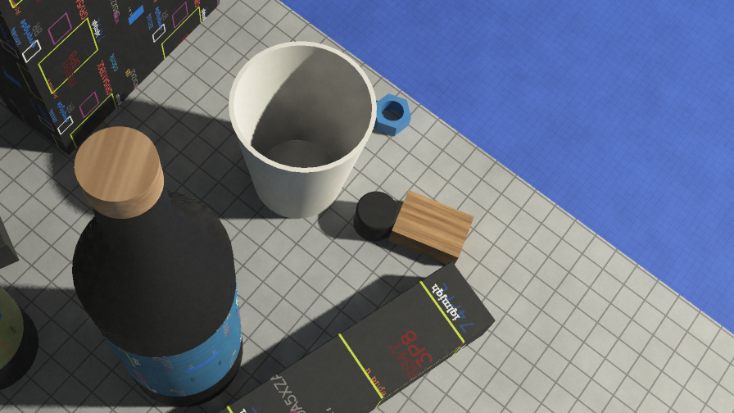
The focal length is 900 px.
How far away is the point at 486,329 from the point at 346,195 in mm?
142

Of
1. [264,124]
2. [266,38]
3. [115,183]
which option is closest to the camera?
[115,183]

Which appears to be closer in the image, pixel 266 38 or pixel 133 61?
pixel 133 61

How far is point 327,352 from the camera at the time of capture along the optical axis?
575 millimetres

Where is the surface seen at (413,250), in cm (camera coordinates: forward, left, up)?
(64.8, -3.3, -3.1)

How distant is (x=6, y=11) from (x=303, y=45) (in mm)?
176

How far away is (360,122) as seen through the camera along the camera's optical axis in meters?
0.59

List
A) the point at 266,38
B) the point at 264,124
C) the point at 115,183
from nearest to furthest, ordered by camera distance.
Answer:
the point at 115,183 → the point at 264,124 → the point at 266,38

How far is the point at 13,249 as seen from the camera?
61.2 cm

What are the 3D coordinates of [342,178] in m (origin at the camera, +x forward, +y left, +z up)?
(0.591, 0.016, 0.018)

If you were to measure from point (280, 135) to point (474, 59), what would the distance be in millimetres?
876

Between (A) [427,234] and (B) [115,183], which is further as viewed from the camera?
(A) [427,234]

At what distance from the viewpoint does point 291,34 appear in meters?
0.71

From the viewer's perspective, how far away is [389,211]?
0.63 m

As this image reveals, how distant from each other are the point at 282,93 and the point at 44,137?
0.596 ft

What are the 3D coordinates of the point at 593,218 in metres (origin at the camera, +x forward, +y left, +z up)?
(1.393, -0.349, -0.018)

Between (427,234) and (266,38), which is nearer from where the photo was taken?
(427,234)

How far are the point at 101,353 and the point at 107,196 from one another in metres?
0.31

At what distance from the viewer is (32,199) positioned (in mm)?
634

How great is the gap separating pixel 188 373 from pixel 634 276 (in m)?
0.34

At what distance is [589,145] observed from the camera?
1.44 m

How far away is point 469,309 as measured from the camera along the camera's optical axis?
1.952 ft

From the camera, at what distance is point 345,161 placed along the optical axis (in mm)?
546
